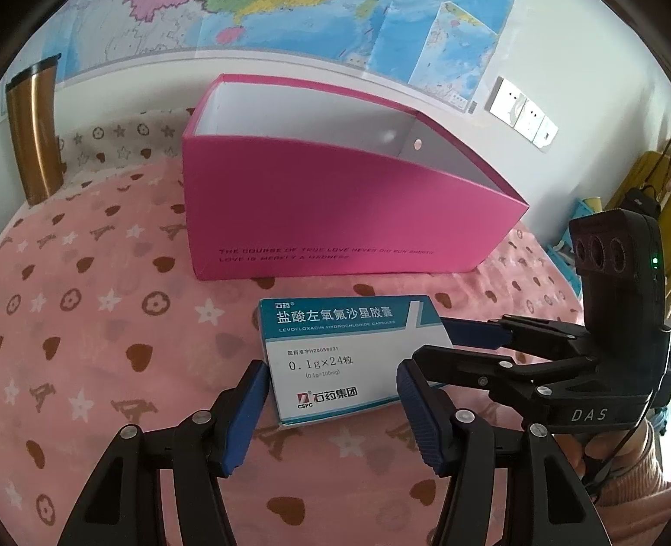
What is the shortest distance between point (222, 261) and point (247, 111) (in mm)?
240

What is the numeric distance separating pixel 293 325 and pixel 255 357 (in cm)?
4.0

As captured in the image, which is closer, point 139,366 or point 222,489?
point 222,489

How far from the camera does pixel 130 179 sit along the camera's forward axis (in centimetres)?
23.4

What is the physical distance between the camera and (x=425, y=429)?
0.074 meters

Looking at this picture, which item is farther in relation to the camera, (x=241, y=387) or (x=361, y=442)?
(x=361, y=442)

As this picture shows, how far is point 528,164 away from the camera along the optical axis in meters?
0.488

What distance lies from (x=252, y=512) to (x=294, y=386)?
7.2 cm

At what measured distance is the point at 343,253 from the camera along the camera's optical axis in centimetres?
19.7

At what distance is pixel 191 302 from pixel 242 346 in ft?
0.158

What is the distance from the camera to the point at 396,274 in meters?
0.237

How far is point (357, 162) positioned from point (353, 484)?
17.6cm

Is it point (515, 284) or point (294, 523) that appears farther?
point (515, 284)

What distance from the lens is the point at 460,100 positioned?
1.198 ft

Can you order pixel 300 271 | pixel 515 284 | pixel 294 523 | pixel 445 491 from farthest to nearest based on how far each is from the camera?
pixel 515 284
pixel 300 271
pixel 445 491
pixel 294 523

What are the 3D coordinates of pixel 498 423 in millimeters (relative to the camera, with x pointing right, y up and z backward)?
(127, -113, -153)

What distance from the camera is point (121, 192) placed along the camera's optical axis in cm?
21.6

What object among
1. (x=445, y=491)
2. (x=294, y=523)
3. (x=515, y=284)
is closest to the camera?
(x=294, y=523)

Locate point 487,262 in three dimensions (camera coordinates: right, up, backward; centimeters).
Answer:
(19.7, 1.7, -30.5)

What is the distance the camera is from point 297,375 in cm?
11.3

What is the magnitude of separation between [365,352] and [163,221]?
0.206 m

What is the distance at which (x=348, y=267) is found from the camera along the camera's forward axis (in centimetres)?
21.2

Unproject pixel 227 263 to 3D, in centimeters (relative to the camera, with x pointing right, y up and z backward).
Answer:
(-7.3, 0.7, -17.0)
